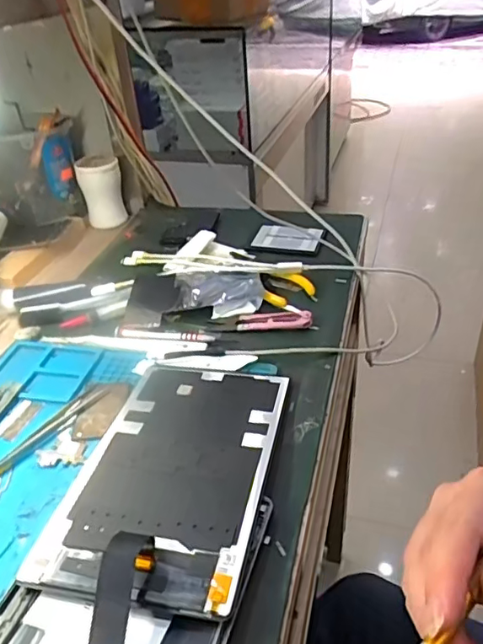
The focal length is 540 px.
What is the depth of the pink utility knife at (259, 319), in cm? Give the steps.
Edge pixels: (217, 325), (312, 321)
Physical size parallel to the image plane ~ 9.1 cm
Apparent size = sqrt((312 - 217)**2 + (325 - 321)**2) = 95 px
Depth = focal length * physical size / apparent size = 540 * 9.1 / 95 = 51.7 cm
